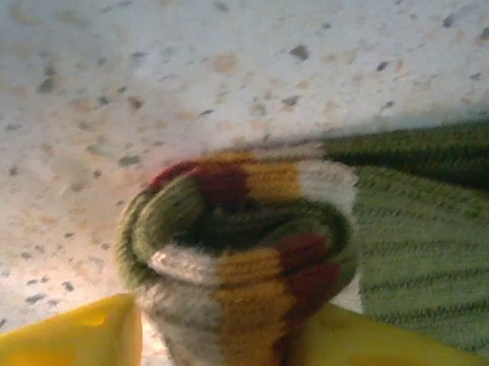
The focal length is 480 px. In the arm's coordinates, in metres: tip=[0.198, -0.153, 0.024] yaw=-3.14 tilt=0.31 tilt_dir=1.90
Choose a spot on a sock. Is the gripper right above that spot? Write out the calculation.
Sock: at (451, 219)
Spot straight below the gripper: (210, 320)
Error right in the image ≈ 0.044 m
Error up in the image ≈ 0.021 m
Image right, in the arm's axes = (cos(yaw), sin(yaw)) = (cos(-3.14), sin(-3.14)) = (-1.000, -0.002)
Image up, in the arm's axes = (-sin(yaw), cos(yaw)) = (0.002, -1.000)
Move = error right · image right + error up · image up = 0.044 · (-1.000, -0.002) + 0.021 · (0.002, -1.000) = (-0.044, -0.021) m
Goal = tip + move = (0.198, -0.153) + (-0.044, -0.021) = (0.154, -0.174) m
Distance to move = √((-0.044)² + (-0.021)²) = 0.049 m
Lined up (within 0.02 m)? 0.049 ≥ 0.02, so no
